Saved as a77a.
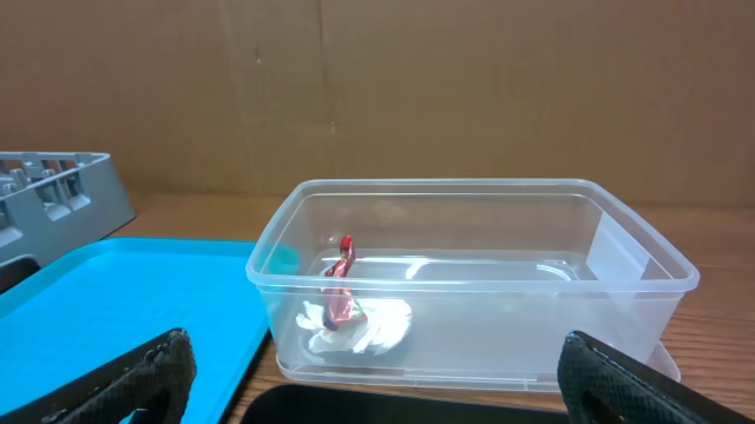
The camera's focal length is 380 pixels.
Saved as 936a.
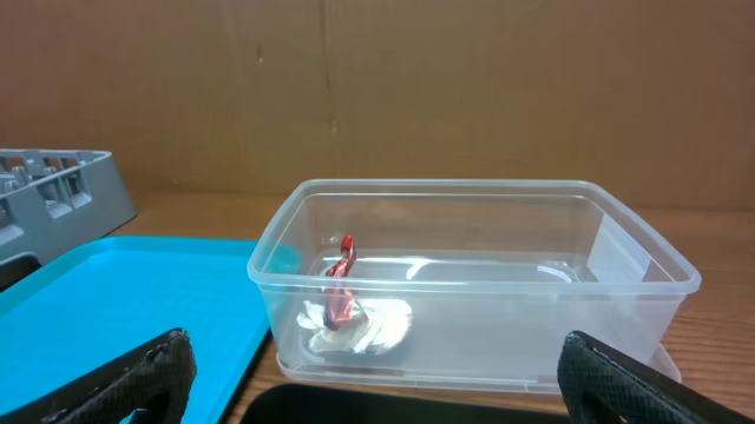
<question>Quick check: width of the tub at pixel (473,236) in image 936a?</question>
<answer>That'd be about 290 mm.</answer>
